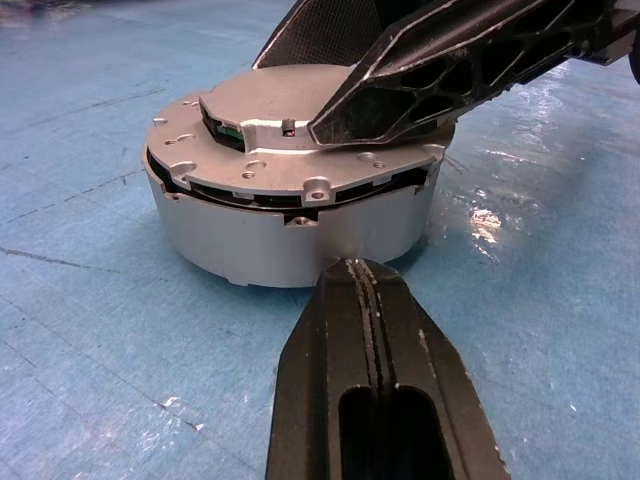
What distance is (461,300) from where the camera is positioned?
0.116 meters

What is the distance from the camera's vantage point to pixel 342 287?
80 mm

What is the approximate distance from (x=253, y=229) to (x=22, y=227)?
0.341 ft

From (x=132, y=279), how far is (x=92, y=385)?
0.036 m

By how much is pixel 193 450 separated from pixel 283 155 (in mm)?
72

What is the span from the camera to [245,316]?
0.364ft

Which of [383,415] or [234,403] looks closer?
[383,415]

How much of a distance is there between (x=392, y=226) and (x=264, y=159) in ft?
0.125

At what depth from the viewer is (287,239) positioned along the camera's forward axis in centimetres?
9.6

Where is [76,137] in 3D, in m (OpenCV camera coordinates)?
(-0.125, -0.053, 0.196)

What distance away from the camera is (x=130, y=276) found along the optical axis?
0.123 metres

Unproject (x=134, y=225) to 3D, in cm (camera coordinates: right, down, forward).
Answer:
(-6.8, -0.6, 14.2)

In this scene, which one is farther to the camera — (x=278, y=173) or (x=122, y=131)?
(x=122, y=131)

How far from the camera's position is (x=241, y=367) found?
0.324 ft

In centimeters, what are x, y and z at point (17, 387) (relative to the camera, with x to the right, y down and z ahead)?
(-7.5, 3.6, 9.4)

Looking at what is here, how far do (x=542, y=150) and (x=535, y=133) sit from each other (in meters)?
0.020

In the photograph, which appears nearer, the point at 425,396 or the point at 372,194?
the point at 425,396

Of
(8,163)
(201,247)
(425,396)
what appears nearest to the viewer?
(425,396)

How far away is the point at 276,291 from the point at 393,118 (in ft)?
0.195

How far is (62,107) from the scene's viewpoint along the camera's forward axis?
8.93 inches

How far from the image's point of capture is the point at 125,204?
151mm

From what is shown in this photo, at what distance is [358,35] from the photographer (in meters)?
0.137

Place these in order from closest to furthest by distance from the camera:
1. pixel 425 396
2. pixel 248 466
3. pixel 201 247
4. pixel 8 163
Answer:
pixel 425 396 < pixel 248 466 < pixel 201 247 < pixel 8 163
